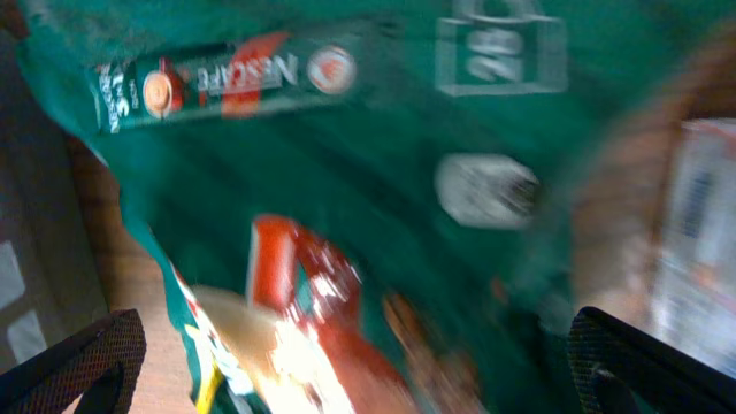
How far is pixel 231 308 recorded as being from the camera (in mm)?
86

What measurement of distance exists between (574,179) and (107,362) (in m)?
0.165

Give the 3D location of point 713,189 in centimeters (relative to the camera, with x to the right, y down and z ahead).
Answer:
(11.4, -0.5, 12.1)

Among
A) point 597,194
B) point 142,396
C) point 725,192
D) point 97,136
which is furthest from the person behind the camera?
point 142,396

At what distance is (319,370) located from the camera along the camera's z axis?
82 millimetres

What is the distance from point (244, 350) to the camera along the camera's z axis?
89 mm

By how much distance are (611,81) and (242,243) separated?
0.136 metres

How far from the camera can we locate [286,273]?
0.253 ft

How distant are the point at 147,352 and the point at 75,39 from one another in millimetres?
207

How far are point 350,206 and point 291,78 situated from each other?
0.086ft

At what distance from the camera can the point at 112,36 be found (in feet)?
0.292

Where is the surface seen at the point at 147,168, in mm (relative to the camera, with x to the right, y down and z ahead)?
(-50, -9, 86)

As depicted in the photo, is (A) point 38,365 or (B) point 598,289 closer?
(A) point 38,365

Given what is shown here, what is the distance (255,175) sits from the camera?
74 millimetres

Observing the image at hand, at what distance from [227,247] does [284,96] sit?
35 millimetres

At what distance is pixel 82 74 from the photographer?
0.092 metres

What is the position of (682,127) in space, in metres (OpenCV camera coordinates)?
(0.119, -0.029, 0.138)

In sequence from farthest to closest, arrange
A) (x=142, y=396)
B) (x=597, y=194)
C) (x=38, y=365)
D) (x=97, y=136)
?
(x=142, y=396) → (x=597, y=194) → (x=97, y=136) → (x=38, y=365)

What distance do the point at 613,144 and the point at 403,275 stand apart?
12.3 cm

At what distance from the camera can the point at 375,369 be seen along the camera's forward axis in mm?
77

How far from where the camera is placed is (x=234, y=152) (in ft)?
0.248

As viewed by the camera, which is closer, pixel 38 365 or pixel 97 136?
pixel 38 365

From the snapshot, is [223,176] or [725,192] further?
[725,192]
